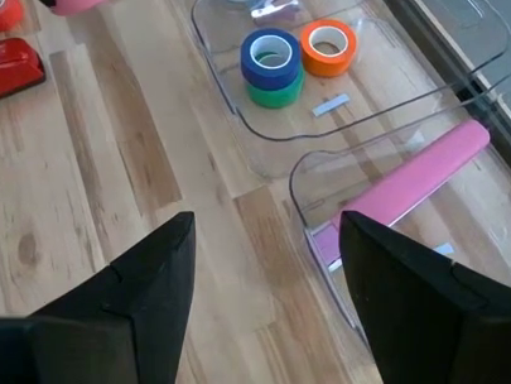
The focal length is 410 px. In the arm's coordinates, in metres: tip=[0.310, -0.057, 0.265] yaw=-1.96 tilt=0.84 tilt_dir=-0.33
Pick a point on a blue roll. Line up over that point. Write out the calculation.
Blue roll: at (270, 75)
Where the gripper would land: (262, 325)
Gap right in the image: about 0.014 m
Gap up in the image: about 0.225 m
Image right, in the arm's axes = (cos(yaw), sin(yaw)) = (cos(-1.96), sin(-1.96)) = (-0.379, -0.925)
Image up, in the arm's axes = (-sin(yaw), cos(yaw)) = (0.925, -0.379)
Move = gap right * image right + gap up * image up = 0.014 * (-0.379, -0.925) + 0.225 * (0.925, -0.379) = (0.203, -0.098) m
Target = tip + move = (0.310, -0.057) + (0.203, -0.098) = (0.513, -0.155) m
Distance to move = sqrt(0.203^2 + (-0.098)^2) = 0.225 m
Already lined up (within 0.02 m)? 0.225 >= 0.02, so no
